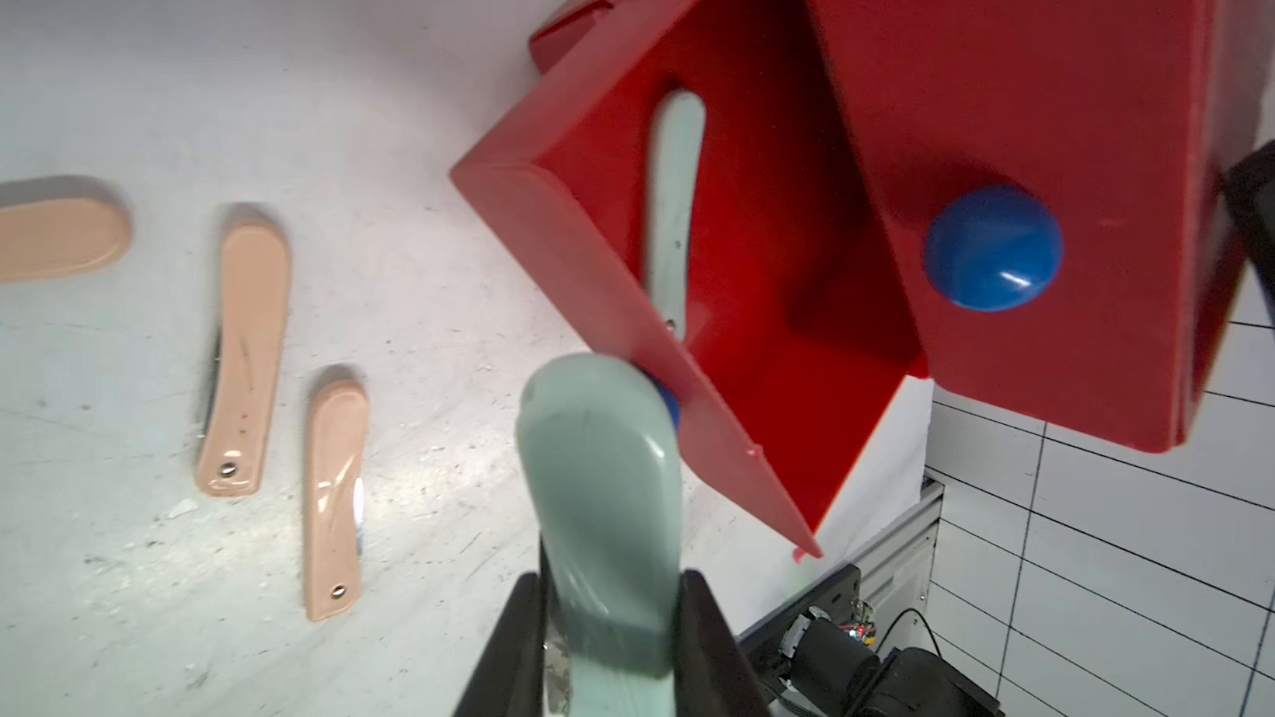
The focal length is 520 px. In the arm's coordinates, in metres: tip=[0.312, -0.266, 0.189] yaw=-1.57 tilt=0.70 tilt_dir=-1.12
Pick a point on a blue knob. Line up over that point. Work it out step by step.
Blue knob: at (994, 245)
Spot straight below the gripper: (589, 592)
Offset right in the image ≈ 0.108 m
Offset up in the image ≈ 0.055 m
Image right, in the arm's axes = (cos(yaw), sin(yaw)) = (cos(-1.57), sin(-1.57)) = (0.001, -1.000)
Image up, in the arm's axes = (-sin(yaw), cos(yaw)) = (1.000, 0.001)
Move = offset right × image right + offset up × image up = 0.108 × (0.001, -1.000) + 0.055 × (1.000, 0.001) = (0.055, -0.108) m
New position = tip + move = (0.312, -0.266) + (0.055, -0.108) = (0.367, -0.374) m
Length of the move = √(0.055² + (-0.108)²) = 0.121 m
Already lined up (within 0.02 m)? 0.121 ≥ 0.02, so no
